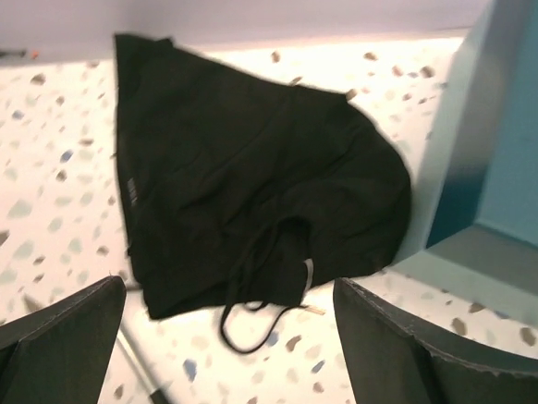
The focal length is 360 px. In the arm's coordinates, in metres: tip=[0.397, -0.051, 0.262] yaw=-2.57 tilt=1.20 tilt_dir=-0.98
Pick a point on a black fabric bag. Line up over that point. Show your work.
Black fabric bag: at (263, 191)
Spot straight below the gripper: (244, 329)
Offset right in the image ≈ 0.021 m
Offset up in the image ≈ 0.138 m
Image right, in the arm's axes = (cos(yaw), sin(yaw)) = (cos(-2.57), sin(-2.57)) = (-0.841, -0.541)
Image up, in the arm's axes = (-sin(yaw), cos(yaw)) = (0.541, -0.841)
Move = offset right × image right + offset up × image up = 0.021 × (-0.841, -0.541) + 0.138 × (0.541, -0.841) = (0.057, -0.127) m
Target = tip + move = (0.397, -0.051) + (0.057, -0.127) = (0.454, -0.178) m
Distance to move = √(0.057² + (-0.127)²) = 0.139 m
Lined up before moving (within 0.02 m)? 0.139 ≥ 0.02, so no
